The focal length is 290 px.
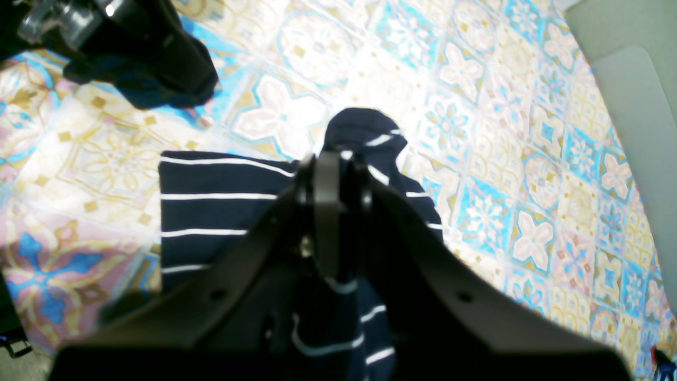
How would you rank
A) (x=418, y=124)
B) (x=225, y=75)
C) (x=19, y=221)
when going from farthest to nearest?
1. (x=418, y=124)
2. (x=225, y=75)
3. (x=19, y=221)

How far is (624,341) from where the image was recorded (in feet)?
1.438

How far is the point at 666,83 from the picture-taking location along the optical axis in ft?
1.558

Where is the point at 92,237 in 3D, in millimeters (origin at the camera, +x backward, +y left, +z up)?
(-199, 172, -32)

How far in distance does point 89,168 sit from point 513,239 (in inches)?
17.44

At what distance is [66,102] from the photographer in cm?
20.5

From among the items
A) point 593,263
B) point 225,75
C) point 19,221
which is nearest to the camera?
point 19,221

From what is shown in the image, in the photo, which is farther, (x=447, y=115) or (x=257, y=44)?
(x=447, y=115)

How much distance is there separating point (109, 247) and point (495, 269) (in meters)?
0.384

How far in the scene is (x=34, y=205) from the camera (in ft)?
0.621

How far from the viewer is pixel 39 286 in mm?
184

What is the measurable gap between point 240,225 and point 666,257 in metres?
0.768

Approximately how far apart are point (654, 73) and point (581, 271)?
0.368 m

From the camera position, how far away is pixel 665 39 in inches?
17.90

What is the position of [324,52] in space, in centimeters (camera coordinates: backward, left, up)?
(-29.9, 1.6, 14.3)

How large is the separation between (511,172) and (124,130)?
43.3 centimetres

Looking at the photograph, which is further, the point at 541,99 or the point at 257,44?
the point at 541,99

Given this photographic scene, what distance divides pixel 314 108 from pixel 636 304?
0.614 m

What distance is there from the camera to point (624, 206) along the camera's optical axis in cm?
51.2

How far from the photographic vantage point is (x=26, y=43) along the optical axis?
7.88 inches

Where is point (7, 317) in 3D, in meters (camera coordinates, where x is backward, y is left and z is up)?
(-0.175, 0.207, -0.078)

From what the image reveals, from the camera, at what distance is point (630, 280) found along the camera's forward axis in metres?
0.478

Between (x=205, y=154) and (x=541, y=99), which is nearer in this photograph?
(x=205, y=154)
